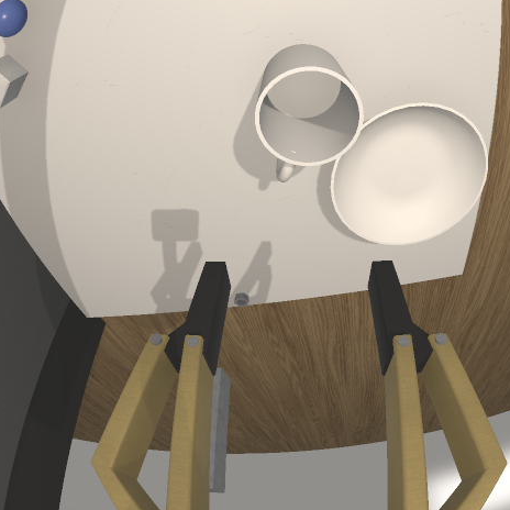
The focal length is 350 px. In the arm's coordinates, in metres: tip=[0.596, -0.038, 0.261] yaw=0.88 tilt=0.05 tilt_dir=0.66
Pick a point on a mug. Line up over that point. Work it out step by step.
Mug: pixel (307, 109)
Spot straight below the gripper: (290, 114)
Offset right in the picture ~ 0.017 m
Offset up in the picture ~ 0.005 m
Picture right, in the arm's axes = (cos(yaw), sin(yaw)) = (cos(0.88), sin(0.88)) = (0.637, 0.771)
Picture up, in the arm's axes = (-sin(yaw), cos(yaw)) = (-0.771, 0.637)
Move = offset right * picture right + offset up * picture up = 0.017 * (0.637, 0.771) + 0.005 * (-0.771, 0.637) = (0.007, 0.016) m
Target = tip + move = (0.596, -0.038) + (0.007, 0.016) = (0.603, -0.022) m
Length of the move = sqrt(0.007**2 + 0.016**2) = 0.017 m
Lined up before moving (within 0.02 m)? 0.017 < 0.02, so yes
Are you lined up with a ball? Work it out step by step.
Ball: pixel (9, 18)
Spot straight below the gripper: (290, 114)
Offset right in the picture ~ -0.257 m
Offset up in the picture ~ 0.147 m
Picture right, in the arm's axes = (cos(yaw), sin(yaw)) = (cos(0.88), sin(0.88)) = (0.637, 0.771)
Picture up, in the arm's axes = (-sin(yaw), cos(yaw)) = (-0.771, 0.637)
Move = offset right * picture right + offset up * picture up = -0.257 * (0.637, 0.771) + 0.147 * (-0.771, 0.637) = (-0.277, -0.105) m
Target = tip + move = (0.596, -0.038) + (-0.277, -0.105) = (0.319, -0.143) m
Length of the move = sqrt((-0.277)**2 + (-0.105)**2) = 0.296 m
Lined up (within 0.02 m)? 0.296 >= 0.02, so no
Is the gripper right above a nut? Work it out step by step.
Nut: pixel (242, 299)
Spot straight below the gripper: (290, 114)
Offset right in the picture ~ -0.076 m
Offset up in the picture ~ -0.265 m
Picture right, in the arm's axes = (cos(yaw), sin(yaw)) = (cos(0.88), sin(0.88)) = (0.637, 0.771)
Picture up, in the arm's axes = (-sin(yaw), cos(yaw)) = (-0.771, 0.637)
Move = offset right * picture right + offset up * picture up = -0.076 * (0.637, 0.771) + (-0.265) * (-0.771, 0.637) = (0.156, -0.227) m
Target = tip + move = (0.596, -0.038) + (0.156, -0.227) = (0.752, -0.265) m
Length of the move = sqrt(0.156**2 + (-0.227)**2) = 0.275 m
Lined up (within 0.02 m)? 0.275 >= 0.02, so no
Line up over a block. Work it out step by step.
Block: pixel (3, 80)
Spot straight below the gripper: (290, 114)
Offset right in the picture ~ -0.283 m
Offset up in the picture ~ 0.089 m
Picture right, in the arm's axes = (cos(yaw), sin(yaw)) = (cos(0.88), sin(0.88)) = (0.637, 0.771)
Picture up, in the arm's axes = (-sin(yaw), cos(yaw)) = (-0.771, 0.637)
Move = offset right * picture right + offset up * picture up = -0.283 * (0.637, 0.771) + 0.089 * (-0.771, 0.637) = (-0.249, -0.162) m
Target = tip + move = (0.596, -0.038) + (-0.249, -0.162) = (0.347, -0.200) m
Length of the move = sqrt((-0.249)**2 + (-0.162)**2) = 0.297 m
Lined up before moving (within 0.02 m)? 0.297 >= 0.02, so no
